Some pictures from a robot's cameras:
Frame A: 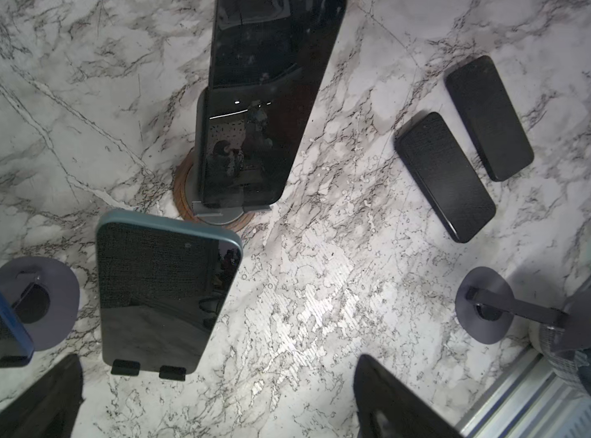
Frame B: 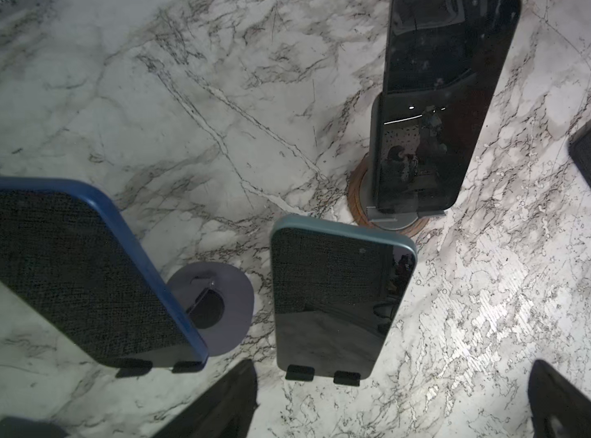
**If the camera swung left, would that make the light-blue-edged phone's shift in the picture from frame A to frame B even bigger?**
yes

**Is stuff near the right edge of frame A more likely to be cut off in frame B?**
yes

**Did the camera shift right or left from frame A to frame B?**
left

